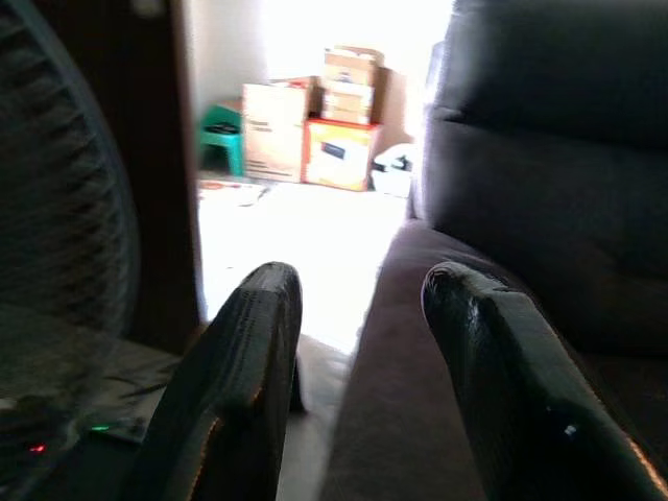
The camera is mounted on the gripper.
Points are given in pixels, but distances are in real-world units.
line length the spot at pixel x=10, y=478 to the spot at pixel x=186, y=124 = 79.3 cm.
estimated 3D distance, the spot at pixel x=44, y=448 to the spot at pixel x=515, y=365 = 25.5 cm.
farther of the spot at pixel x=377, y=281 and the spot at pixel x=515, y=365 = The spot at pixel x=377, y=281.
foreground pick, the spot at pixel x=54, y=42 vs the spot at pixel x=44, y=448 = The spot at pixel x=54, y=42.
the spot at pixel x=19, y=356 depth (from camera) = 21.8 cm.
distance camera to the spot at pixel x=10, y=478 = 21.1 cm.
